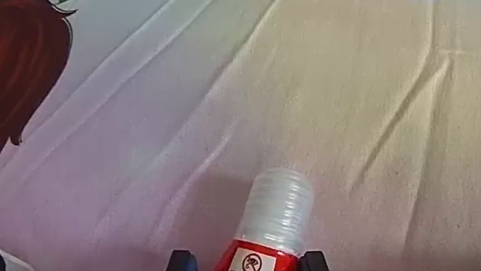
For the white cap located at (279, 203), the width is 1.8 cm.
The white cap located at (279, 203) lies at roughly 12.0 cm from the camera.
